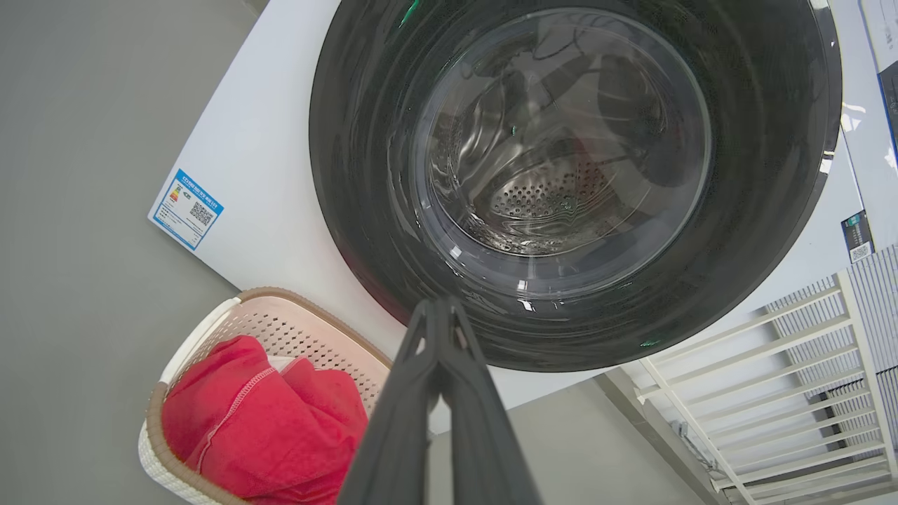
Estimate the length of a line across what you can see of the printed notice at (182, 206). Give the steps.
Actual size ≈ 6.5 cm
Endpoints: (166, 193), (209, 228)
Size in the image = √((209 − 166)² + (228 − 193)²) = 55 px
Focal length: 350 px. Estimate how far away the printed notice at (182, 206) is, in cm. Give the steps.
Distance = focal length × actual size / size in the image = 350 × 6.5 / 55 = 41.4 cm
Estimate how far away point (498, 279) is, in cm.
42.9
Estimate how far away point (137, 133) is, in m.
0.500
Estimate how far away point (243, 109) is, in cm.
34.5
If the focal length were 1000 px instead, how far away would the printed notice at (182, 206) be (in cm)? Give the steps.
Distance = focal length × actual size / size in the image = 1000 × 6.5 / 55 = 118.2 cm
